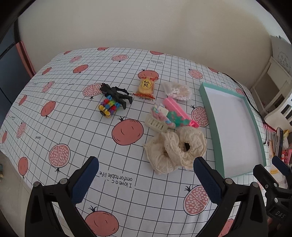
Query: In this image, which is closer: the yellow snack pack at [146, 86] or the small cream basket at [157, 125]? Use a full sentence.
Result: Of the two, the yellow snack pack at [146, 86] and the small cream basket at [157, 125], the one nearest the camera is the small cream basket.
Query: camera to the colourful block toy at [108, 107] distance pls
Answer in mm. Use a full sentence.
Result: The camera is separated from the colourful block toy at [108, 107] by 228 mm.
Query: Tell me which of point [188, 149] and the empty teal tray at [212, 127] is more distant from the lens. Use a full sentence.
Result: In terms of distance to the camera, between point [188, 149] and the empty teal tray at [212, 127] the larger belongs to the empty teal tray at [212, 127].
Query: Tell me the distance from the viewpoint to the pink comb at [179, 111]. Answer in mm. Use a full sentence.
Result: The camera is separated from the pink comb at [179, 111] by 250 mm.
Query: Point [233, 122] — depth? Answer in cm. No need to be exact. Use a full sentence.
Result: Point [233, 122] lies at roughly 27 cm from the camera.
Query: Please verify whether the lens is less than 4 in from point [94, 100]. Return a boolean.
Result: false
